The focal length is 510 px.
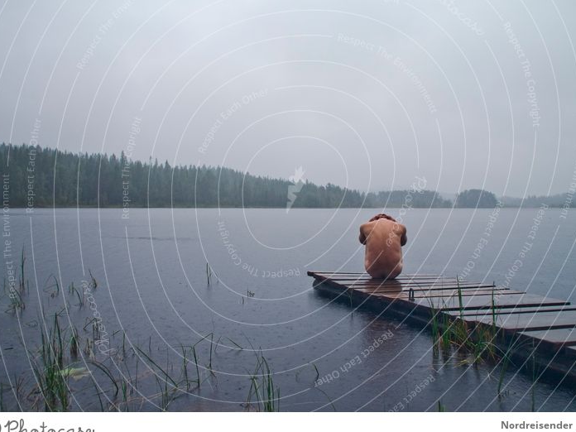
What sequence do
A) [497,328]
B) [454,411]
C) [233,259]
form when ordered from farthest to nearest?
[233,259] → [497,328] → [454,411]

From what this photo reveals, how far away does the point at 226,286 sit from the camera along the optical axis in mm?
14075

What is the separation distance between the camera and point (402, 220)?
216ft

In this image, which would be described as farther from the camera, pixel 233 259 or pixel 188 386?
pixel 233 259

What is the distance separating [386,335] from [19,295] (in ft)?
27.2

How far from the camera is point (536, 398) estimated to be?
5661 millimetres

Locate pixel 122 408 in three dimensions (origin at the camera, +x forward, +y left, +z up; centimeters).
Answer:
(551, 176, -206)

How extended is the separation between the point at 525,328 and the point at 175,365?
183 inches

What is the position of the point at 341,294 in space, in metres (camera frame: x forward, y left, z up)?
(11.62, -1.21, -1.77)

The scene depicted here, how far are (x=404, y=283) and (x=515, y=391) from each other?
5.20 m

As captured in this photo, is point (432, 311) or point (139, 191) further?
point (139, 191)

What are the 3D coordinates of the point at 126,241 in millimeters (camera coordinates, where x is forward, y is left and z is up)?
(26479, 8313, -1300)

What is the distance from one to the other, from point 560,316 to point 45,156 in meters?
22.5

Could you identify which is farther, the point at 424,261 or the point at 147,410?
the point at 424,261

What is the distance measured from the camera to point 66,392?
5485 mm

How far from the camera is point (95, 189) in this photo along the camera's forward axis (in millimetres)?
43389

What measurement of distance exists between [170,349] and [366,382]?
305cm

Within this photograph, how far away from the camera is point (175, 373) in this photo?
21.6 ft

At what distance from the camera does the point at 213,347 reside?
25.8 feet

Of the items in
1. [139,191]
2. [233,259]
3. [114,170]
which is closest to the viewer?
[233,259]

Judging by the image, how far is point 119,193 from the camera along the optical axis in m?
38.8

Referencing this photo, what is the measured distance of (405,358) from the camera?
712 cm

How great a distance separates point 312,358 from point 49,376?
3.50m
